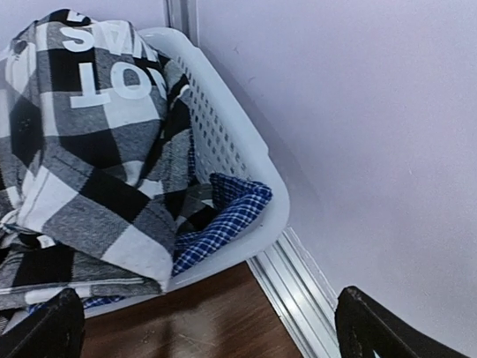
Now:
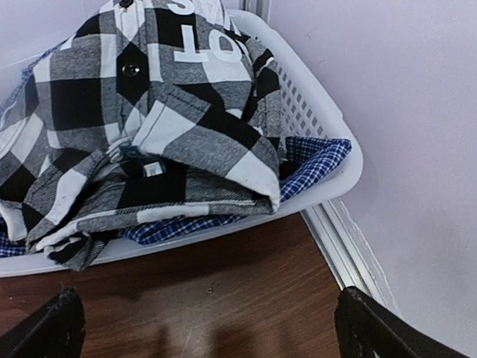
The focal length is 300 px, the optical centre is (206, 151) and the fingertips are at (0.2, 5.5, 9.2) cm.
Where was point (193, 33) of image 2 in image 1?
[93, 72]
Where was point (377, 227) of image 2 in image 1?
[330, 256]
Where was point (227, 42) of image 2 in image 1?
[133, 75]
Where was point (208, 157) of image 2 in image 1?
[82, 237]
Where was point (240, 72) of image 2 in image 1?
[146, 110]
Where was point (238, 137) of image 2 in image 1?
[119, 209]
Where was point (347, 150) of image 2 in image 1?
[266, 199]
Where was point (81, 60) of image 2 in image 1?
out of view
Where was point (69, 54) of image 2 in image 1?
out of view
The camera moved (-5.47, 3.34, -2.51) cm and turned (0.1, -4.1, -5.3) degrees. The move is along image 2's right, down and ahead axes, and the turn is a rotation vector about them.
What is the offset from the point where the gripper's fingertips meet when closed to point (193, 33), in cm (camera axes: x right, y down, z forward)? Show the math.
Match in image 1: (93, 72)
Lens distortion: too large to triangulate
Depth by eye ≈ 24.5 cm
Right of the camera ≈ -1.1 cm
Down from the camera ≈ -10.2 cm
Offset = (right, down, depth) - fingertips = (-1.1, -10.2, 24.5) - (0.2, 5.5, 9.2) = (-1.3, -15.7, 15.3) cm
Between the fingers? no
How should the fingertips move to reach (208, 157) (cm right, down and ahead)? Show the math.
Match in image 1: (82, 237)
Lens distortion: too large to triangulate
Depth by eye ≈ 16.0 cm
Right of the camera = (x - centre x) * depth / focal length = (208 - 206) * 16.0 / 300 = 0.1 cm
Down from the camera = (y - centre y) * depth / focal length = (157 - 151) * 16.0 / 300 = 0.3 cm
Offset = (right, down, depth) - fingertips = (0.1, 0.3, 16.0) - (0.2, 5.5, 9.2) = (-0.1, -5.2, 6.8) cm
Between the fingers? no
